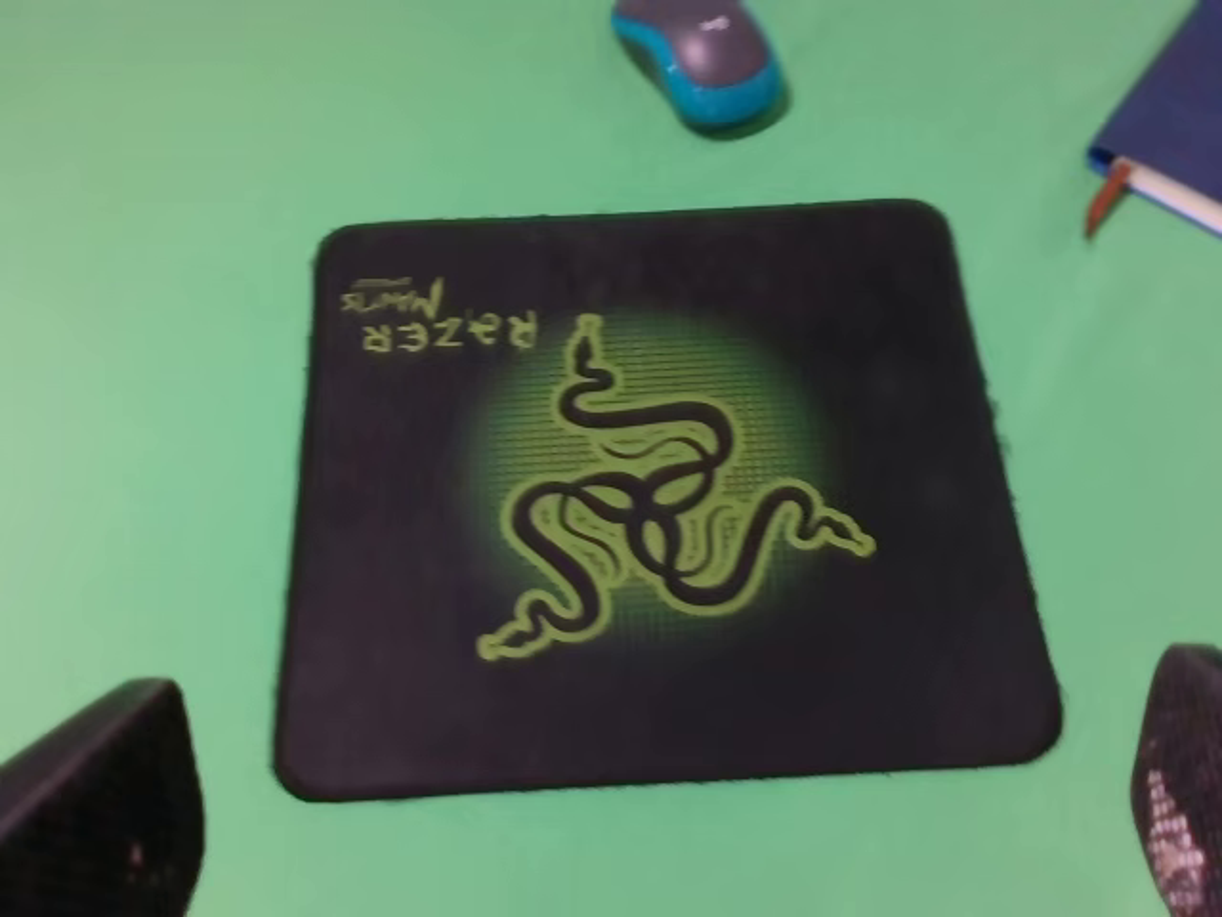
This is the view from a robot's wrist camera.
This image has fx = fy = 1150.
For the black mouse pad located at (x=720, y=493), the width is 10 inches.
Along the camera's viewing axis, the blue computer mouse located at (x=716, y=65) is 19 inches out.
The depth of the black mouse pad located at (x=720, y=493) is 17 inches.
